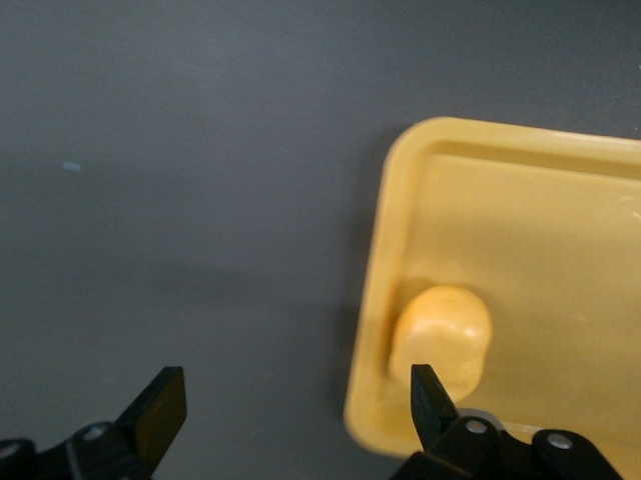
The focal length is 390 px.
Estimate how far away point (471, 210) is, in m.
0.28
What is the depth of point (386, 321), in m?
0.29
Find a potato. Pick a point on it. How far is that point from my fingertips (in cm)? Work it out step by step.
Where the fingertips would meet: at (299, 390), depth ≈ 16.4 cm
Potato: at (441, 335), depth ≈ 25.7 cm
Ahead = object depth - fingertip depth = 25.7 - 16.4 = 9.3 cm
Right of the fingertips ≈ 8.8 cm
Down from the fingertips ≈ -0.2 cm
Straight-line distance = sqrt(ahead^2 + right^2 + down^2) = sqrt(9.3^2 + 8.8^2 + (-0.2)^2) = 12.8 cm
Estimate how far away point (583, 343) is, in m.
0.29
